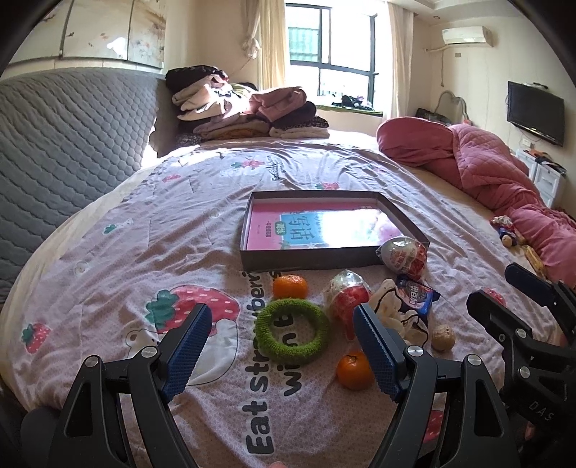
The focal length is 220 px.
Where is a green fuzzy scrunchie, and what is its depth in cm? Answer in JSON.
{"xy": [305, 353], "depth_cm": 19.2}
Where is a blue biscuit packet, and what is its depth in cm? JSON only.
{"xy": [417, 296], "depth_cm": 23.4}
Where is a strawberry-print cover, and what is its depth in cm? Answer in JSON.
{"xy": [265, 412], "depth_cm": 15.7}
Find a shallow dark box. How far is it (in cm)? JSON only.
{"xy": [331, 257], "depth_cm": 30.5}
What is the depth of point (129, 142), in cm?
74.5
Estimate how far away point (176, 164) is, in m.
0.751
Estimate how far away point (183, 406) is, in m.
0.150
